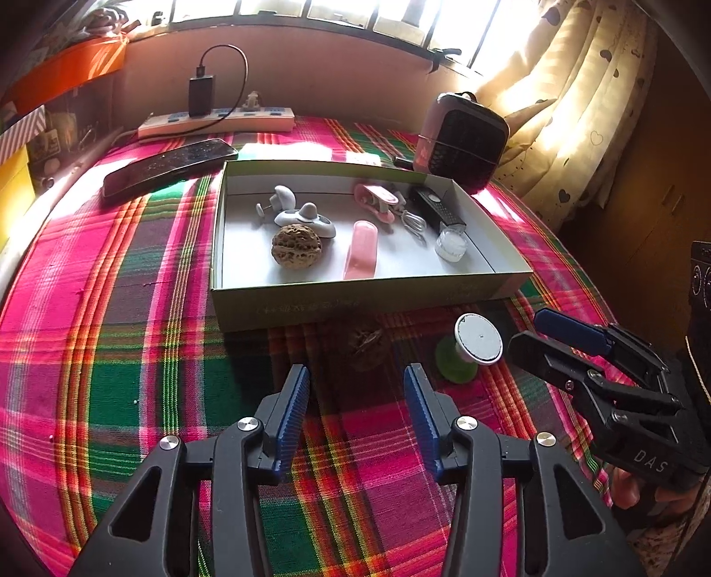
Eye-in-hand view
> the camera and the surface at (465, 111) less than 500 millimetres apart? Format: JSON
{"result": true}
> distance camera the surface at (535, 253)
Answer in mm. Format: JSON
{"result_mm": 313}
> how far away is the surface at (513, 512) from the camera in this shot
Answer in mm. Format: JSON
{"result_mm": 106}
